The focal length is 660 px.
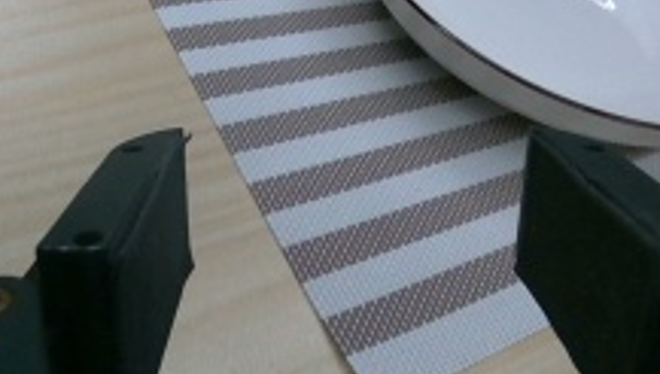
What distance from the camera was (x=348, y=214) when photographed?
0.194 meters

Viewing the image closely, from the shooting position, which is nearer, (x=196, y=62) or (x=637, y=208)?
(x=637, y=208)

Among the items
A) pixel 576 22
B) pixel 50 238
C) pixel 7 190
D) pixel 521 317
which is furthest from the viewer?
pixel 576 22

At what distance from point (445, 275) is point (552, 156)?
100 mm

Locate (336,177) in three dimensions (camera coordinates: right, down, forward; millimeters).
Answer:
(2, -3, 201)

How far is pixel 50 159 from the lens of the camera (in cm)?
17.6

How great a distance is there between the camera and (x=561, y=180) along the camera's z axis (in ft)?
0.302

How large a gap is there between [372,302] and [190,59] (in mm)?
99

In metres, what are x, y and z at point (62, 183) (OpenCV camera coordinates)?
(-0.071, -0.001, 0.172)

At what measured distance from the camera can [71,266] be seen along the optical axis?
0.224 feet

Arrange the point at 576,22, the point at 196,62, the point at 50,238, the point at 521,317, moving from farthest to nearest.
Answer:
the point at 576,22, the point at 196,62, the point at 521,317, the point at 50,238

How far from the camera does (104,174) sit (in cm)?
8.5

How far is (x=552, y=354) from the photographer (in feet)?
0.610

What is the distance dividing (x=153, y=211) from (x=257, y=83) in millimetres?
139

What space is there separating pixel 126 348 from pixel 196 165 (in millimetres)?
119

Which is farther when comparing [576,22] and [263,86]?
[576,22]

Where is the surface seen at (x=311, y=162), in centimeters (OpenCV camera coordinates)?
(-0.6, -0.8, 20.2)

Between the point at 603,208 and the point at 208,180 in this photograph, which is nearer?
the point at 603,208

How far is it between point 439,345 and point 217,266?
0.061 meters

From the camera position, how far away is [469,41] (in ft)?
0.863

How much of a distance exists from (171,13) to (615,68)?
18.6 centimetres

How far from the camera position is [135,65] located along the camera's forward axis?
8.07 inches

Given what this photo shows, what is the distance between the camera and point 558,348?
7.37 inches
